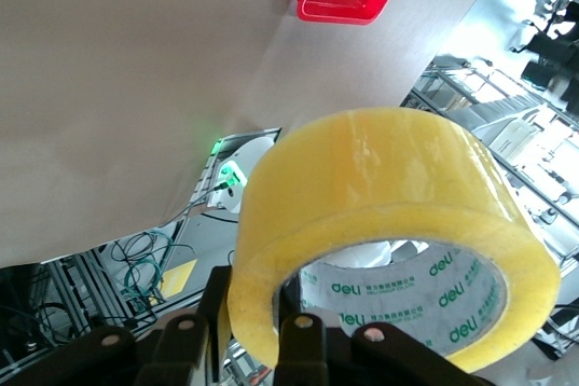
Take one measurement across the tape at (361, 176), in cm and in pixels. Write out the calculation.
Actual span: about 8.8 cm
Edge pixels: (239, 234), (541, 242)
Apparent span = sqrt((541 - 239)^2 + (242 - 234)^2) = 302 px
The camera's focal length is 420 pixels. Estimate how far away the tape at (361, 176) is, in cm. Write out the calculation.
Depth = focal length * actual span / apparent span = 420 * 8.8 / 302 = 12.2 cm
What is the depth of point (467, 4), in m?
1.296
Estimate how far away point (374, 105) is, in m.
1.364
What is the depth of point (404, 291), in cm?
18.2
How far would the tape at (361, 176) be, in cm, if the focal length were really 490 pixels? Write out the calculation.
Depth = focal length * actual span / apparent span = 490 * 8.8 / 302 = 14.3 cm
